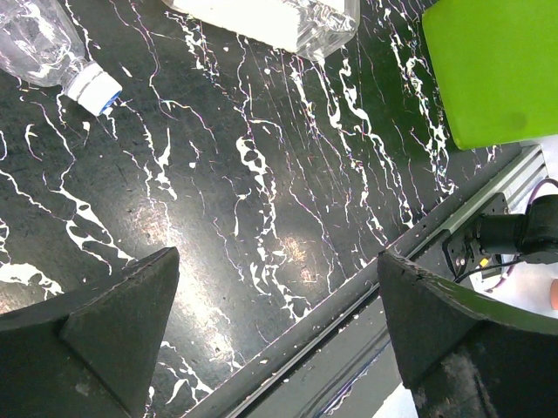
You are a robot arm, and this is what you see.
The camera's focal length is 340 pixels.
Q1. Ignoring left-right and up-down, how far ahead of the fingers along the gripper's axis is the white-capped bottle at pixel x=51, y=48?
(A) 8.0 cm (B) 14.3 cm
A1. B

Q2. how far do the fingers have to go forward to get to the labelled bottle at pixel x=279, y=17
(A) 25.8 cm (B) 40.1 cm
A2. A

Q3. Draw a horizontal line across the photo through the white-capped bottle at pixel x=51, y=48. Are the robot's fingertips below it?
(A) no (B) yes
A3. B

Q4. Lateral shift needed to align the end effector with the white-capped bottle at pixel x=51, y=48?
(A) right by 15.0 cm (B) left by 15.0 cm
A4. B

